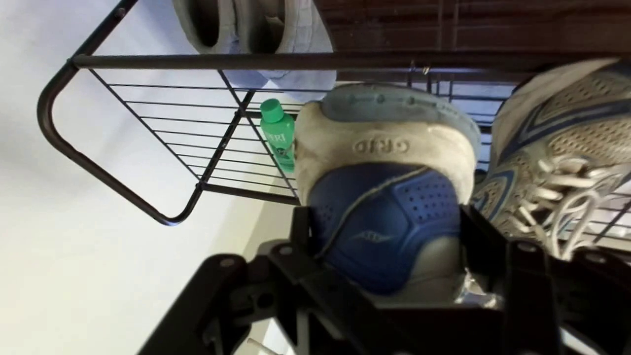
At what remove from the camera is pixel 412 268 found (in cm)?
12.8

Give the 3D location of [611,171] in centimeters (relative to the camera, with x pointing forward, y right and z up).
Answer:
(24.7, 20.1, 0.6)

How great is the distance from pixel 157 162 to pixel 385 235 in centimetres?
98.5

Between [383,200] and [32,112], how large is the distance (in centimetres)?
81.7

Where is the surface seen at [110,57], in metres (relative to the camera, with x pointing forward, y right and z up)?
(0.408, -0.232, 0.138)

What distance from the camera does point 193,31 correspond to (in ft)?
1.545

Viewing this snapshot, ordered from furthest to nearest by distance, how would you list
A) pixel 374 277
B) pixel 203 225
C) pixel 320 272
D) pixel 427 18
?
pixel 203 225
pixel 427 18
pixel 374 277
pixel 320 272

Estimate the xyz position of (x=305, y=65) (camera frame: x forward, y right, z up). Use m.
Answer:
(0.320, -0.010, 0.102)

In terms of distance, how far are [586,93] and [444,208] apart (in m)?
0.160

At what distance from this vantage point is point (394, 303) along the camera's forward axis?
126 mm

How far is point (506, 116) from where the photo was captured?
283 millimetres

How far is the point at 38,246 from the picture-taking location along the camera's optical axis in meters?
0.778

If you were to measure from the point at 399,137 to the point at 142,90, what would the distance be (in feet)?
3.000

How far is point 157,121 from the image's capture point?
0.965 metres

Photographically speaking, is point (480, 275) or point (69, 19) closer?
point (480, 275)

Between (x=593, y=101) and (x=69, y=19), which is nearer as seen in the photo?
(x=593, y=101)

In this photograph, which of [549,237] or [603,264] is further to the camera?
[549,237]

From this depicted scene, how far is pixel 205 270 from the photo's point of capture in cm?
10.8

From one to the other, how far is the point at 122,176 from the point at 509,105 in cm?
89.1

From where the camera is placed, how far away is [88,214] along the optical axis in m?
0.863

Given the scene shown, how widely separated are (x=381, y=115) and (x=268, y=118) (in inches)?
10.02

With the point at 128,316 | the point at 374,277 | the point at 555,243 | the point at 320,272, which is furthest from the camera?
the point at 128,316

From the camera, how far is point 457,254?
0.140m
